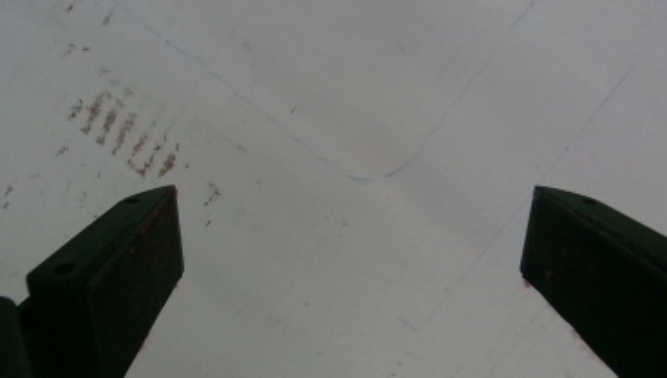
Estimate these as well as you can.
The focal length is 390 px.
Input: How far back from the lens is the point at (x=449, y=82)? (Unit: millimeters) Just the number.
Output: 227
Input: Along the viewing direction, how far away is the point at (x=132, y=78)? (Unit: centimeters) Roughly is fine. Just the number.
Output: 23
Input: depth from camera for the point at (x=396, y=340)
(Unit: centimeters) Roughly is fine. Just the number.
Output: 25
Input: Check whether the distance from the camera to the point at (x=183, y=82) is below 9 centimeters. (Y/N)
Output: N
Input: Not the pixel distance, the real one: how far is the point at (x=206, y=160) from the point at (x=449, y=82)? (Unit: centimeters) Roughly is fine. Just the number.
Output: 15
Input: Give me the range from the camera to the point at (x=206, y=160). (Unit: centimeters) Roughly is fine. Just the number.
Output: 23
